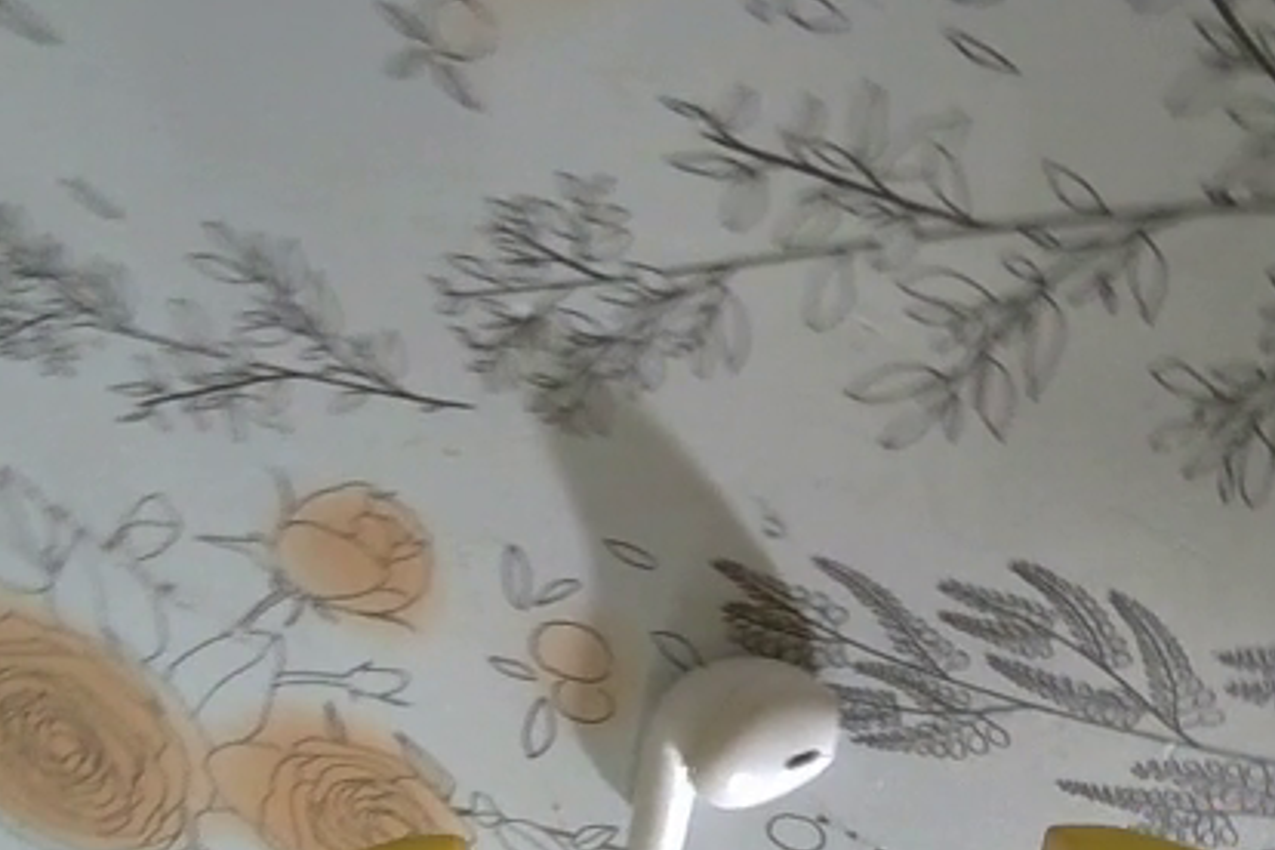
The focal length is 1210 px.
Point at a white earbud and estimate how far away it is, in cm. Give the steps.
Location: (746, 728)
Endpoints: (675, 685), (751, 805)
Size in the image = √((751 - 675)² + (805 - 685)²) = 142 px
True size ≈ 1.4 cm
Distance = focal length · true size / size in the image = 1210 · 1.4 / 142 = 11.9 cm
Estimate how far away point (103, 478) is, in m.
0.13
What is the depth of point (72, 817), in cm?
15.9
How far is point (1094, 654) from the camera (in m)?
0.12
